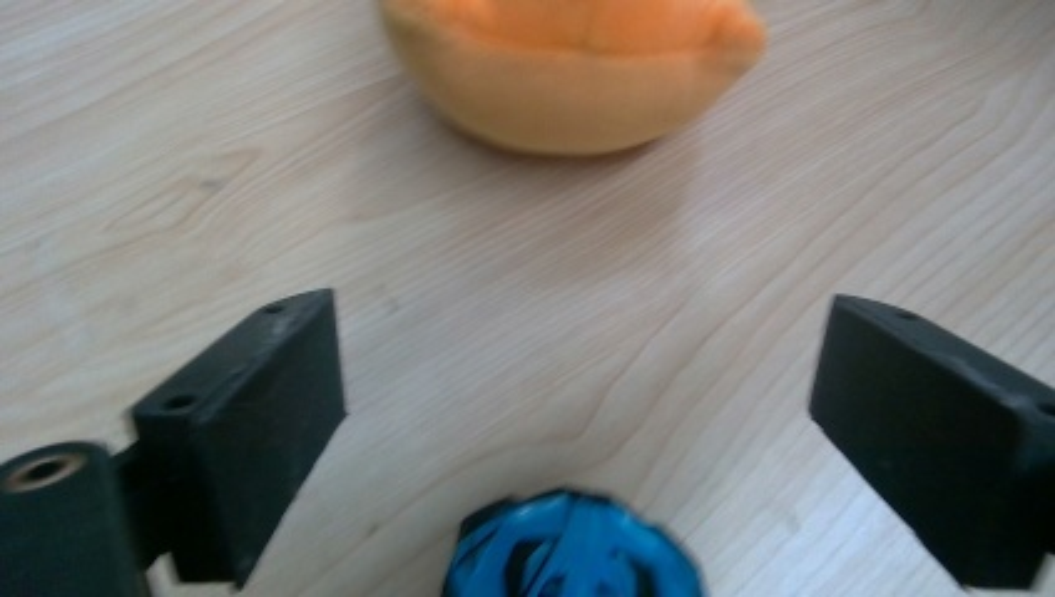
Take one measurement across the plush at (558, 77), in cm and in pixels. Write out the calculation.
Real size ≈ 9.6 cm
Edges: (411, 77), (740, 77)
Size in the image = 740 - 411 = 329 px
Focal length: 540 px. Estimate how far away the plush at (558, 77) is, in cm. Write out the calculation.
Depth = focal length · real size / size in the image = 540 · 9.6 / 329 = 15.8 cm
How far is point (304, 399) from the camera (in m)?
0.085
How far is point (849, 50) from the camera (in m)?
0.231
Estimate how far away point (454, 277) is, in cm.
18.8
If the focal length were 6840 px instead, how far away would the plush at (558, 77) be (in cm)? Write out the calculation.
Depth = focal length · real size / size in the image = 6840 · 9.6 / 329 = 199.6 cm
